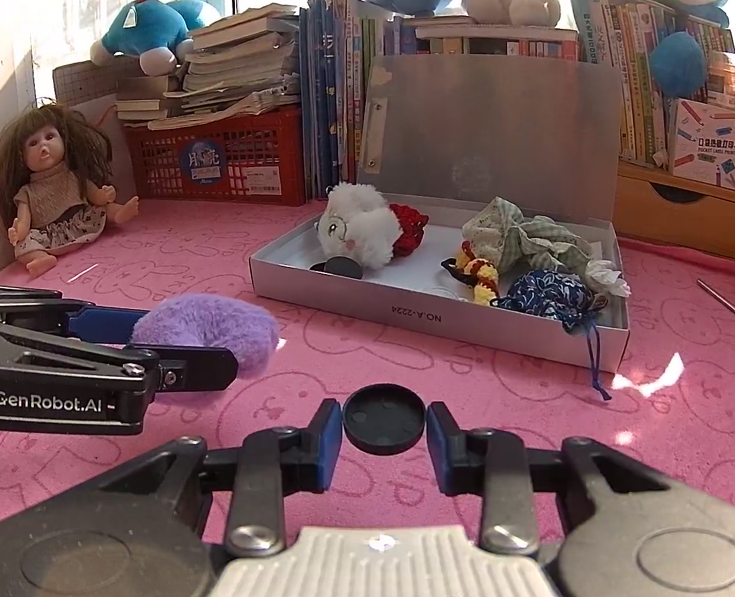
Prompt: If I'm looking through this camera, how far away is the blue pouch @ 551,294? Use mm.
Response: 291 mm

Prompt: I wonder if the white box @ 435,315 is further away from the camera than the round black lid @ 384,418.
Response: yep

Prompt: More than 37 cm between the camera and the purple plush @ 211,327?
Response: nope

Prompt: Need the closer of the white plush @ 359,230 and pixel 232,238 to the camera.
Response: the white plush @ 359,230

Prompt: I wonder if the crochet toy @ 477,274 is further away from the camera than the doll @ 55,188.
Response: nope

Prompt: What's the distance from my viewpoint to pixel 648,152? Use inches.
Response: 18.0 in

